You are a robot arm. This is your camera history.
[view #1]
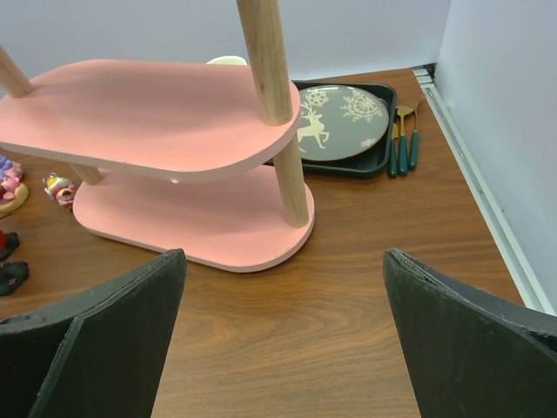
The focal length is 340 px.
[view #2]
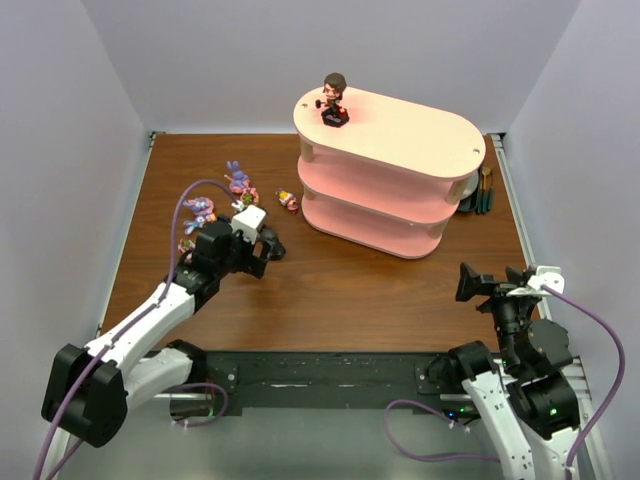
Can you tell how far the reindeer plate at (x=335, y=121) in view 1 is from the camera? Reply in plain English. The depth is 23.8 inches.
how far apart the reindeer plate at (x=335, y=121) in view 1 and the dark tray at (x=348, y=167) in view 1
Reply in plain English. Roughly 4.7 inches.
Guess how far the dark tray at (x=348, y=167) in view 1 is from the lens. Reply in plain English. Approximately 20.9 inches.
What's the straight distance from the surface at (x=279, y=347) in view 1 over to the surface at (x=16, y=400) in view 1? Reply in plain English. About 13.6 inches.
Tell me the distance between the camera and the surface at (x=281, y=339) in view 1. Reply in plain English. 15.3 inches or so.
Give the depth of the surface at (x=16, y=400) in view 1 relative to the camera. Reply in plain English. It's about 2.4 inches away.
